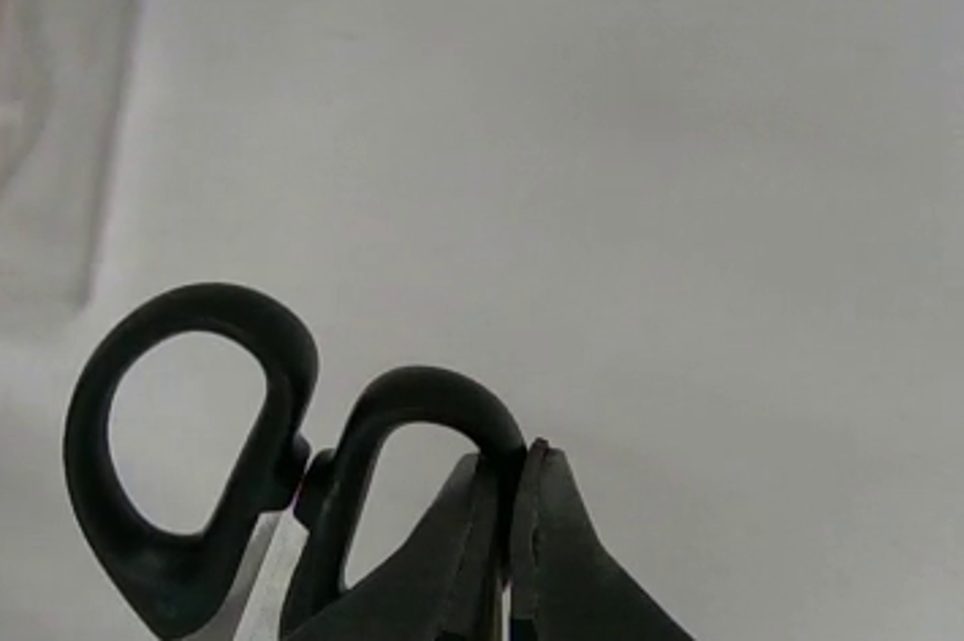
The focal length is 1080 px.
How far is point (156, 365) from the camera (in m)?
0.403
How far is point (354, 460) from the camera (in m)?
0.144
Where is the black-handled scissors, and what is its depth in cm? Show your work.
Location: (186, 585)
Edge pixels: (168, 294), (350, 551)
Size in the image = √((350 - 168)² + (551 - 294)²) = 315 px
True size ≈ 4.3 cm
Depth = focal length × true size / size in the image = 1080 × 4.3 / 315 = 14.7 cm
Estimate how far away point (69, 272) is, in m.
0.415
